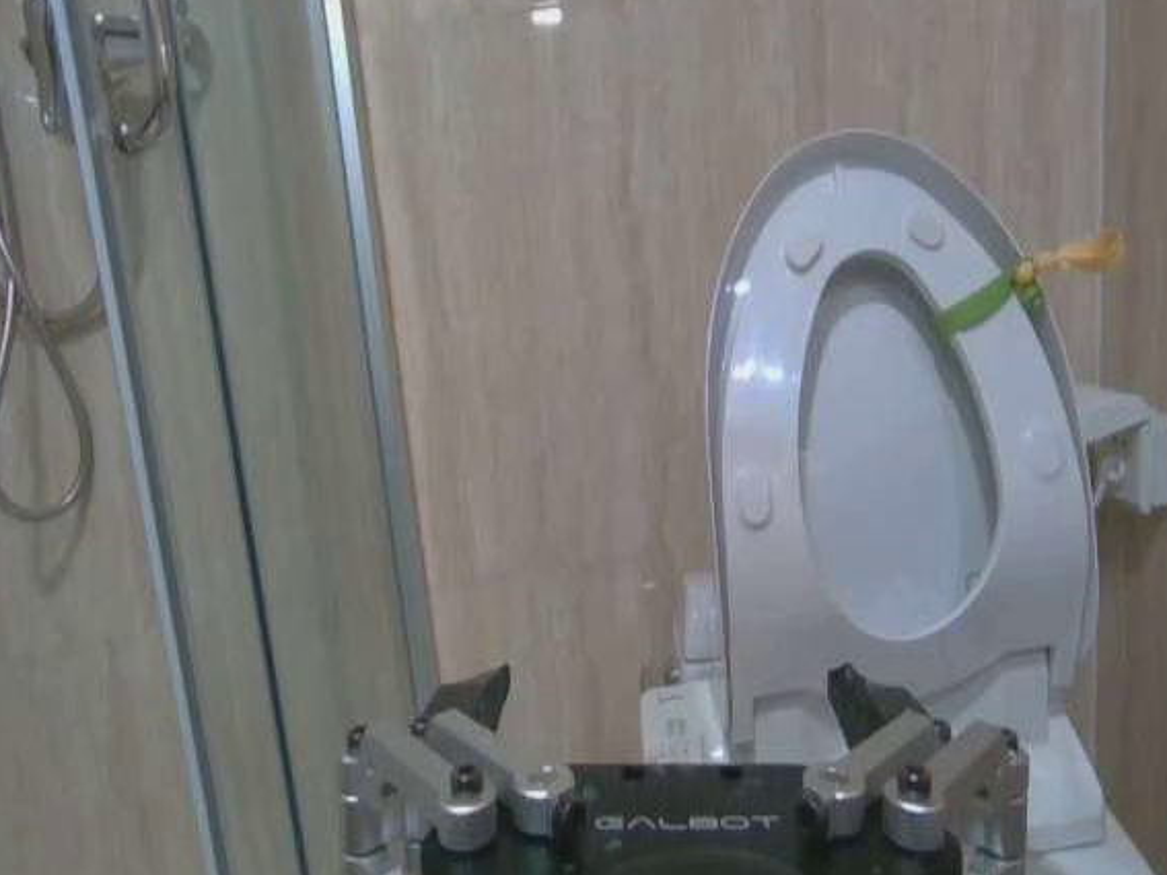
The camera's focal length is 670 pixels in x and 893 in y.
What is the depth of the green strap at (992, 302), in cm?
65.0
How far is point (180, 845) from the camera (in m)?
1.03
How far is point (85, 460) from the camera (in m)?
0.95
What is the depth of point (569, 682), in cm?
102.2
